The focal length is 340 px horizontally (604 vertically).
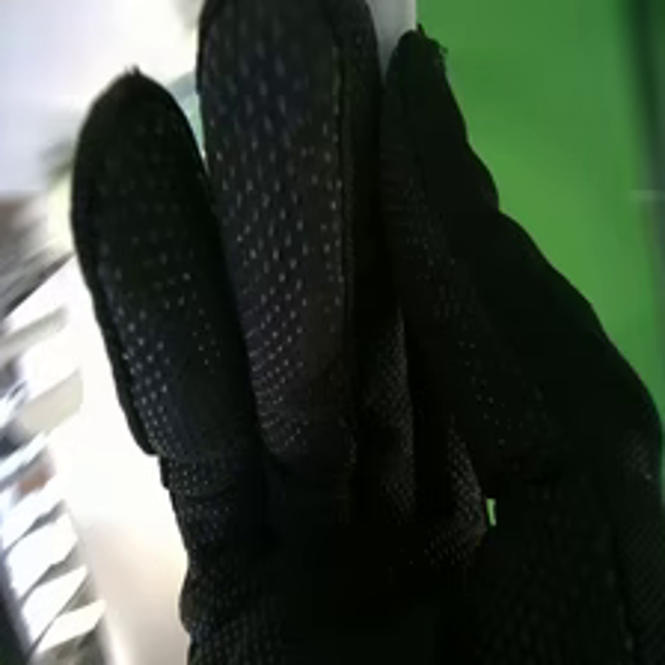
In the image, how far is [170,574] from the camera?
284.8 centimetres

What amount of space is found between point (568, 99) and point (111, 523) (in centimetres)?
351.4

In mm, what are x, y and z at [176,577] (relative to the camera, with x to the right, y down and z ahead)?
(-1357, 1185, 2841)

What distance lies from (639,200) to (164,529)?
319.1cm

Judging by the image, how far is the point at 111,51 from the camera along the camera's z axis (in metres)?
0.192

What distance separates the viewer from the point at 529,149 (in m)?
1.054

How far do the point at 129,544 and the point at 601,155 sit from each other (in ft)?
11.389

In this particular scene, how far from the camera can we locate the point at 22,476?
3.435 metres

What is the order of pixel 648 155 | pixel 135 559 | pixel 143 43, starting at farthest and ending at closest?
pixel 135 559 → pixel 648 155 → pixel 143 43

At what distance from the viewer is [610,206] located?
1040 mm

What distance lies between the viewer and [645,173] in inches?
39.62

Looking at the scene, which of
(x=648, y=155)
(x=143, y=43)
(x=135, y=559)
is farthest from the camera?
(x=135, y=559)

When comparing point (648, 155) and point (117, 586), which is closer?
point (648, 155)

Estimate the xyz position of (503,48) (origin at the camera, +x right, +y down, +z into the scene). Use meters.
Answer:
(0.515, -0.487, 1.024)

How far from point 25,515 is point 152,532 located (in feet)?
5.929

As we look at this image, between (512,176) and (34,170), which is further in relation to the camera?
(512,176)

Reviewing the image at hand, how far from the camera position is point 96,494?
287.2 cm

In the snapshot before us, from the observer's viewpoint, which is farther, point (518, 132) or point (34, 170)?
point (518, 132)

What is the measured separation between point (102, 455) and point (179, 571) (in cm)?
85.4

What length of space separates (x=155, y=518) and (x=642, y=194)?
10.620 feet

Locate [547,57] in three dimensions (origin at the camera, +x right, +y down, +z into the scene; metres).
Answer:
(0.642, -0.465, 1.007)

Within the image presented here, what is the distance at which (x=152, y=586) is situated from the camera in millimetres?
2889

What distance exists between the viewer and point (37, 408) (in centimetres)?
235.3
